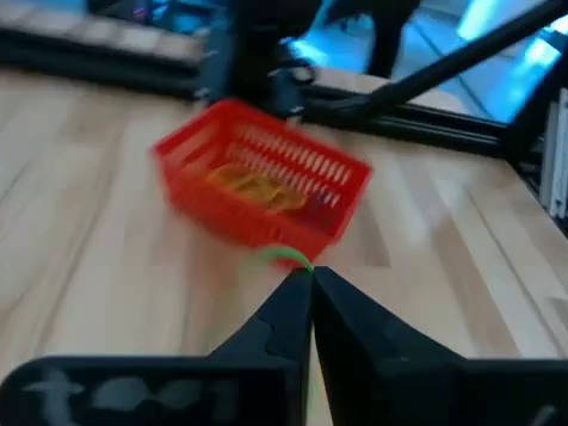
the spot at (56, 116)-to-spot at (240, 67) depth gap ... 6 centimetres
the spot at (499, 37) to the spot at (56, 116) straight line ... 47 centimetres
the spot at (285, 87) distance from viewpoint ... 46 centimetres
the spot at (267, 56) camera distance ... 42 centimetres
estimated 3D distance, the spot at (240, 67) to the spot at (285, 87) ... 6 centimetres
